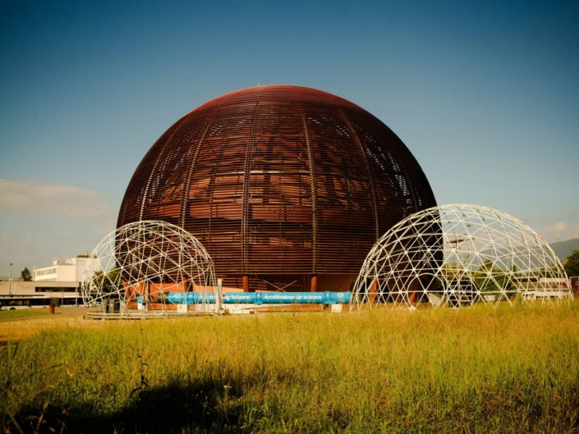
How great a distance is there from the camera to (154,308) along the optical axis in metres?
27.4

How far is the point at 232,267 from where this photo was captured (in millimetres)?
25672

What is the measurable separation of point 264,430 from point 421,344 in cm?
416

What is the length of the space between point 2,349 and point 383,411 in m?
5.89

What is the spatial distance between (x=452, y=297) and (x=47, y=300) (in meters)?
64.4

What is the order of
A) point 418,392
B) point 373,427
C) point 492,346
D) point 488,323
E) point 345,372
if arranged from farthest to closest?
point 488,323
point 492,346
point 345,372
point 418,392
point 373,427

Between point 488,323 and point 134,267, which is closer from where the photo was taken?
point 488,323

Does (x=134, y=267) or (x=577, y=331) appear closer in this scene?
(x=577, y=331)

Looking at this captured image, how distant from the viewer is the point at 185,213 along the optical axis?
88.4 feet

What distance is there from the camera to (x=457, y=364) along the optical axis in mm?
6387

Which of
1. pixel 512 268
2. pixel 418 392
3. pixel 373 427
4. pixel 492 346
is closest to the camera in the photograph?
pixel 373 427

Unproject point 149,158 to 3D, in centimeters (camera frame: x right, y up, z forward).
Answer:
(-961, 399, 3112)

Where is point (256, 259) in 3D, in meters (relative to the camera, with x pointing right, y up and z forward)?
(-1.85, -2.40, 25.58)

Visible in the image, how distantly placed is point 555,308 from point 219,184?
18384 millimetres

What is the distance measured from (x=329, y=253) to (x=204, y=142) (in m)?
10.4

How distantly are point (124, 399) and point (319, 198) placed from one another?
834 inches

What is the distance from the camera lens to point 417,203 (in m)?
29.5

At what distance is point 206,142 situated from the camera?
28219 millimetres

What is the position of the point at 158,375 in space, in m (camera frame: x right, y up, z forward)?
(-1.79, -2.16, 6.21)

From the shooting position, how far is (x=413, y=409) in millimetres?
4859

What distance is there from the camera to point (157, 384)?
5883 millimetres

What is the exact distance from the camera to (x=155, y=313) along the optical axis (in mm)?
20750

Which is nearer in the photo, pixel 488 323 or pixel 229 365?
pixel 229 365
